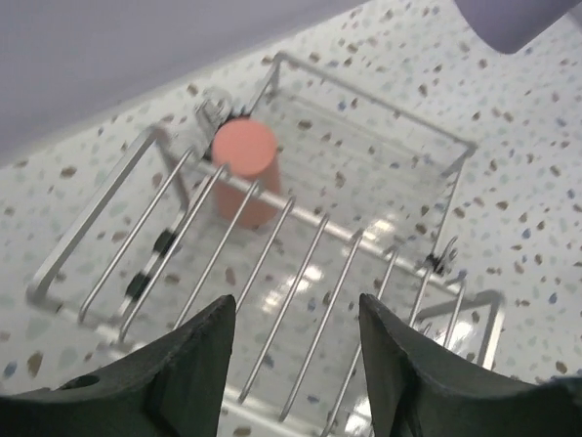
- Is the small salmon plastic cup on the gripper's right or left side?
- Left.
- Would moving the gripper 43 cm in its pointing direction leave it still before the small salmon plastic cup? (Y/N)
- N.
